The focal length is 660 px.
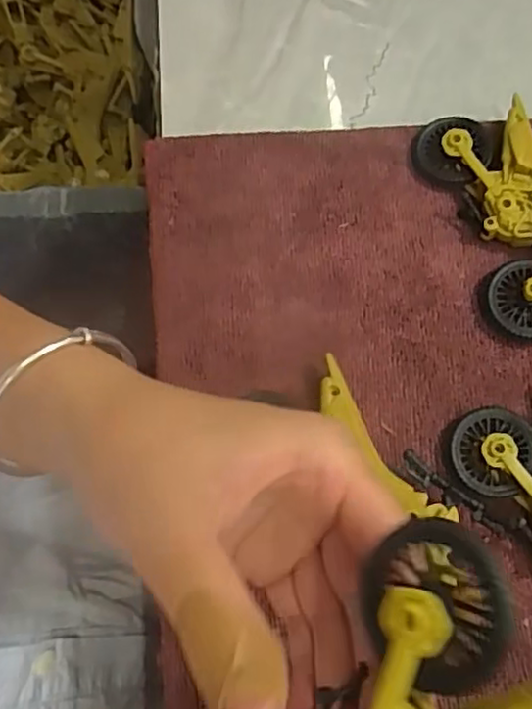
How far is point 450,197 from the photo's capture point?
31.0 centimetres

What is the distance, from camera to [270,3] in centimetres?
35.8

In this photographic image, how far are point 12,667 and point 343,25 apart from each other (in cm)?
35.2

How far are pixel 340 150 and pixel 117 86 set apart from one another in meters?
0.335

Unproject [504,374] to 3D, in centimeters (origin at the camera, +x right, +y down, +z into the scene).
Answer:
(10.5, 0.9, 28.0)

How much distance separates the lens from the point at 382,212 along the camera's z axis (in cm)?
31.0

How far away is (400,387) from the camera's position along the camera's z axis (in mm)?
281

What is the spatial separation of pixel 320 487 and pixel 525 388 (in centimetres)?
14.2

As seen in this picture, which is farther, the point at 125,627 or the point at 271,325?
the point at 125,627

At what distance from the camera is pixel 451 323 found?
289mm

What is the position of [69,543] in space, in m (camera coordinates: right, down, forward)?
(-0.102, 0.099, 0.354)

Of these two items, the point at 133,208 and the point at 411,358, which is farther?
the point at 133,208

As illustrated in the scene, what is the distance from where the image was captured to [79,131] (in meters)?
0.577

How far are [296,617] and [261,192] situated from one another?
0.192 m

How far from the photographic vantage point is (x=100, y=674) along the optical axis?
1.090ft

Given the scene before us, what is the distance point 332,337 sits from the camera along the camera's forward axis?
0.290 metres

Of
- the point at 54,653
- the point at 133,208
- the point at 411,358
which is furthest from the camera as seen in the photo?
the point at 133,208

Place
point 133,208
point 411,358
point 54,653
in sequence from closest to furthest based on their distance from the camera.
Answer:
point 411,358
point 54,653
point 133,208

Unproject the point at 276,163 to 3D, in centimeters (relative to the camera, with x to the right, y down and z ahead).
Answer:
(0.6, -9.3, 32.0)

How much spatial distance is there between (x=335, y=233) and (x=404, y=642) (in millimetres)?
204

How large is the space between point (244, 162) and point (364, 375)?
0.120m

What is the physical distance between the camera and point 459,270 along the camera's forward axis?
0.298 metres
